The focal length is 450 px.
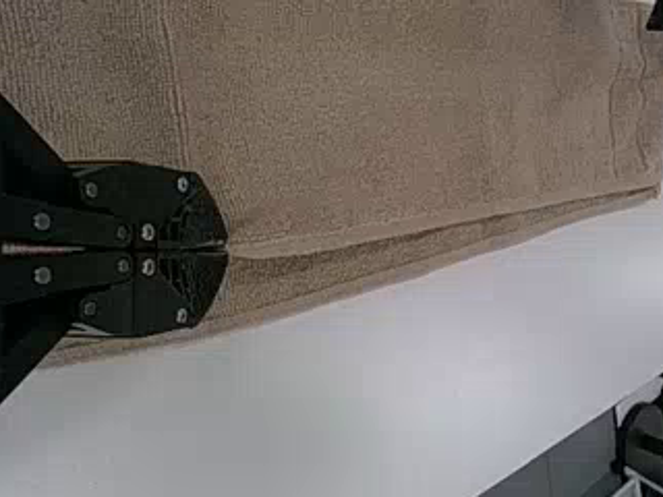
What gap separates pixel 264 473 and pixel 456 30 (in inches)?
11.73

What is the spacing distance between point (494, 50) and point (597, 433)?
1848 mm

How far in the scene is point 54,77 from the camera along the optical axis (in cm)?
20.3

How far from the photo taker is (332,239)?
0.257 metres

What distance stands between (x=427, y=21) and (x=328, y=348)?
21.3 cm

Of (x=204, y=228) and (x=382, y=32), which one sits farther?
(x=382, y=32)

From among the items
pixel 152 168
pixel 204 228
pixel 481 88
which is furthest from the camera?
pixel 481 88

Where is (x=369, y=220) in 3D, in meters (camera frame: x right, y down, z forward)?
(0.023, -0.017, 0.269)

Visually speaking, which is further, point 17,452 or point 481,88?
point 481,88

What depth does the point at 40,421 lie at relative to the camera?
21.8 centimetres

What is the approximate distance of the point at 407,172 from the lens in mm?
279

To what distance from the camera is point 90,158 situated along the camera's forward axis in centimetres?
20.8

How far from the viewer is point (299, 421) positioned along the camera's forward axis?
0.267m

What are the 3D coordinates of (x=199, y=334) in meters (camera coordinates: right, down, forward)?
(-0.067, 0.044, 0.238)

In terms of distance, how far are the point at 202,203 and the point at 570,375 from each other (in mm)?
330

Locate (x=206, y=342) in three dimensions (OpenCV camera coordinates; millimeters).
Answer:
(-66, 50, 246)

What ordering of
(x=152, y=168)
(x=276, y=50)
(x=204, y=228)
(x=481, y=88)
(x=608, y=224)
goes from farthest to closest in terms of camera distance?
(x=608, y=224), (x=481, y=88), (x=276, y=50), (x=204, y=228), (x=152, y=168)

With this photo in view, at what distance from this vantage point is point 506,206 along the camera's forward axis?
0.314 metres

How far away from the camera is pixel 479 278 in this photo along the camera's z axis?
0.318 m

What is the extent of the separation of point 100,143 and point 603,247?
38.4cm

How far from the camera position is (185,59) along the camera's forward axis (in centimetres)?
22.0

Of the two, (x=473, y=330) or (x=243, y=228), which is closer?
(x=243, y=228)

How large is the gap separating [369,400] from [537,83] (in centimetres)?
25.8
